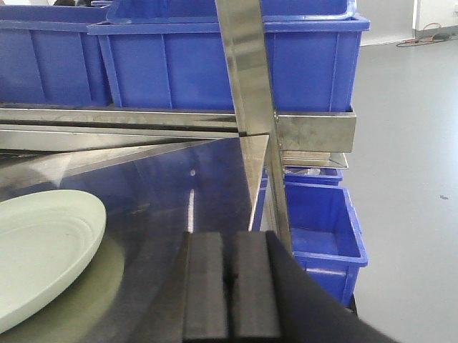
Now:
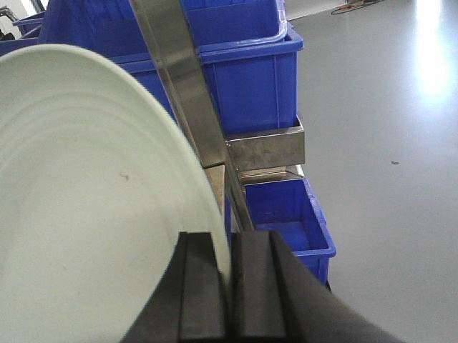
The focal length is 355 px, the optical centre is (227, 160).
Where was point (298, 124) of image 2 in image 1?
[350, 111]
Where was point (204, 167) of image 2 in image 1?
[247, 135]
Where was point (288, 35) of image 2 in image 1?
[354, 17]
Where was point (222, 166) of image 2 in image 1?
[266, 136]
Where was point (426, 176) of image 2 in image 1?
out of view
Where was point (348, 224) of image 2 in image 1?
[383, 249]
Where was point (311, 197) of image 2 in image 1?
[349, 208]
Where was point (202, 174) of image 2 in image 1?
moved
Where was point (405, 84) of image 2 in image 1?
out of view
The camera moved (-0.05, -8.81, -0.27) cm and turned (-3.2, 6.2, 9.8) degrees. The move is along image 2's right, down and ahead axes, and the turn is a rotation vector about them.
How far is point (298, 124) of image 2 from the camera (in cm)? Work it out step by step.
Match in image 1: (350, 111)
Lens distortion: small
Corrected for the turn = (350, 111) rotated by (3.2, -6.2, -9.8) degrees = (298, 76)
Shift in y = 76 - 124 = -48 px
Pixels from centre = 76 - 160 = -84 px
Depth = (focal length * move down - pixels from centre * move ahead) / shift = (355 * (-8.81) - (-84) * (-0.27)) / (-48) = (-3127.55 - 22.68) / (-48) = -3150.23 / (-48) = 65.6 cm
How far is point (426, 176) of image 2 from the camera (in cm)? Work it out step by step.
Match in image 1: out of view, so can't triangulate
Estimated depth ≈ 153.8 cm
